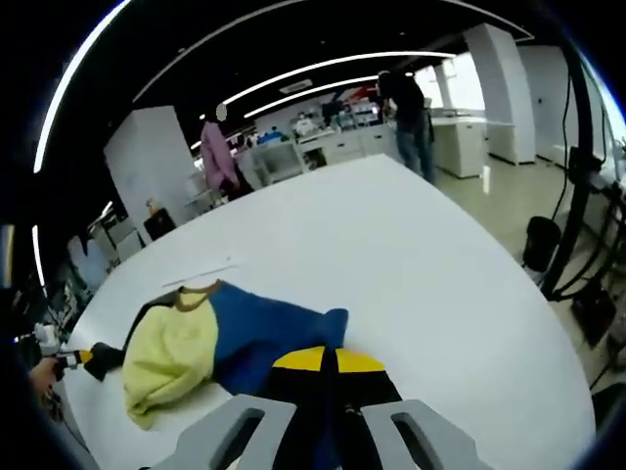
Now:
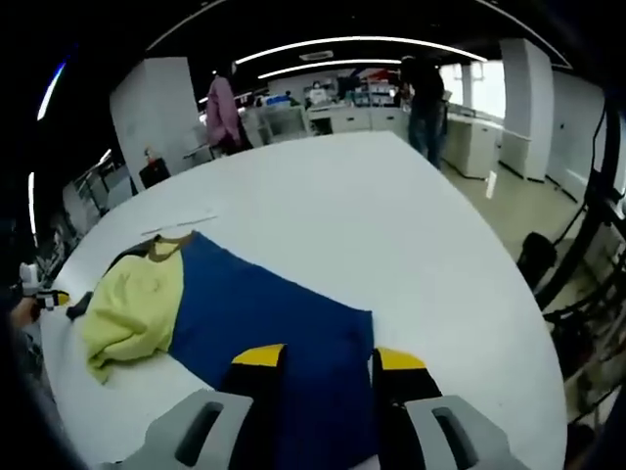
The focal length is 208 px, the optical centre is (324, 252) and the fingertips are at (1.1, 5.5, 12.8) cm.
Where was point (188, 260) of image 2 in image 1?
[218, 306]
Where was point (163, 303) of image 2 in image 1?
[201, 345]
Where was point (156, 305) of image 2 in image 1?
[195, 349]
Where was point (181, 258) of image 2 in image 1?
[210, 305]
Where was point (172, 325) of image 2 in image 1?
[211, 363]
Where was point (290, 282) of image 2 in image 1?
[318, 313]
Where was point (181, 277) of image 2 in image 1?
[214, 321]
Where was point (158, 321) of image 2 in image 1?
[199, 362]
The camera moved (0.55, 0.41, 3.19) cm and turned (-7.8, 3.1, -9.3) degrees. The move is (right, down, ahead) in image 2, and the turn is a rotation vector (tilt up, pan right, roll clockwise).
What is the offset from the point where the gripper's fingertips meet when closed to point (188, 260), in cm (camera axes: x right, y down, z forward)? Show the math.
Match in image 1: (218, 306)
Lens distortion: too large to triangulate
Depth ~ 25.0 cm
Right of the camera ~ -19.4 cm
Down from the camera ~ 1.2 cm
From the fingertips = (right, down, depth) - fingertips = (-19.4, 1.2, 25.0) - (1.1, 5.5, 12.8) = (-20.5, -4.3, 12.2) cm
Between the fingers? no
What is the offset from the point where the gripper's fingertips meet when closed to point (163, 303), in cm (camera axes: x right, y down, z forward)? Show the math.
Match in image 1: (201, 345)
Lens distortion: too large to triangulate
Depth ~ 18.7 cm
Right of the camera ~ -19.1 cm
Down from the camera ~ 6.0 cm
From the fingertips = (right, down, depth) - fingertips = (-19.1, 6.0, 18.7) - (1.1, 5.5, 12.8) = (-20.2, 0.5, 5.9) cm
Between the fingers? no
